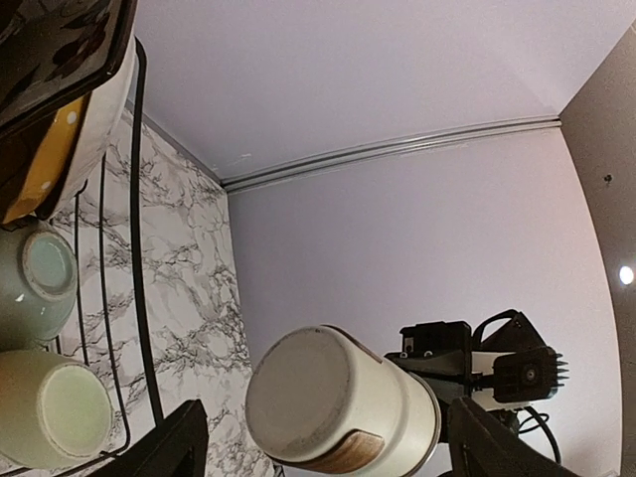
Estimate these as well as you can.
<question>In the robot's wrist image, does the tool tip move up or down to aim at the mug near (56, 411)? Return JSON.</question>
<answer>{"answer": "down"}</answer>
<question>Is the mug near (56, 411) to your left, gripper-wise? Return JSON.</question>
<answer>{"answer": true}</answer>
